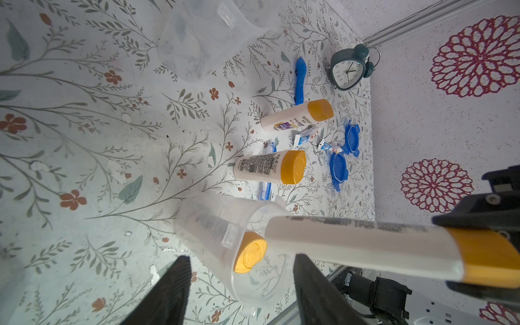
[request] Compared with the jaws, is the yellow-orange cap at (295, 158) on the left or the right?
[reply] Right, as far as I can tell.
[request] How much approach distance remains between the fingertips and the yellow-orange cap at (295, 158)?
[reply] Estimated 126 mm.
